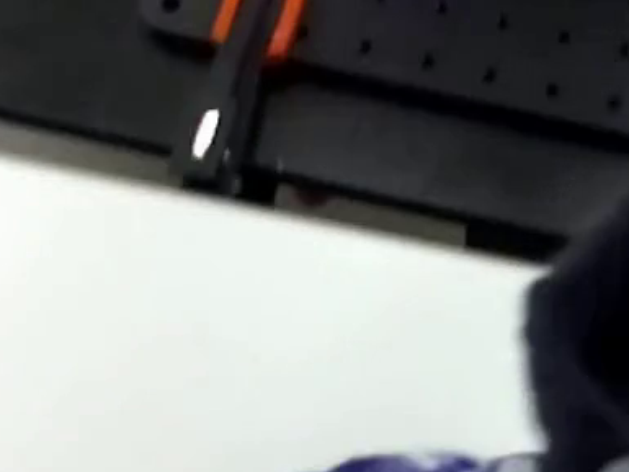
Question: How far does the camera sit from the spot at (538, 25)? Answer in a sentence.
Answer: The spot at (538, 25) sits 19.2 in from the camera.

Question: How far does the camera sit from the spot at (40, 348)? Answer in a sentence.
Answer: The spot at (40, 348) sits 15.7 in from the camera.

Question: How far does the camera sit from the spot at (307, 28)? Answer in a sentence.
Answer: The spot at (307, 28) sits 19.4 in from the camera.

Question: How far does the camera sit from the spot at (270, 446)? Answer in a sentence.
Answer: The spot at (270, 446) sits 14.9 in from the camera.

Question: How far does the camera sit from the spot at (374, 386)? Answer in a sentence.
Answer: The spot at (374, 386) sits 15.0 in from the camera.

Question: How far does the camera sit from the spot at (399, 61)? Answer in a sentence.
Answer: The spot at (399, 61) sits 19.1 in from the camera.

